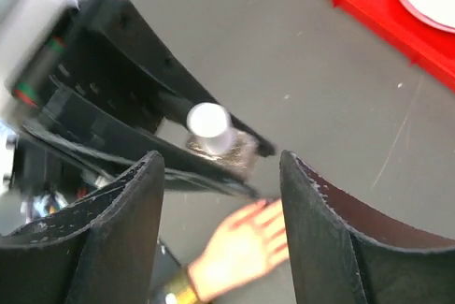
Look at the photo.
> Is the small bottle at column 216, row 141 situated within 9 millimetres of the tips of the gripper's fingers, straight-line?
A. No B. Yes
A
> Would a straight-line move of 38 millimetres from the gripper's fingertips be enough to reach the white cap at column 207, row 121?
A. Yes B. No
A
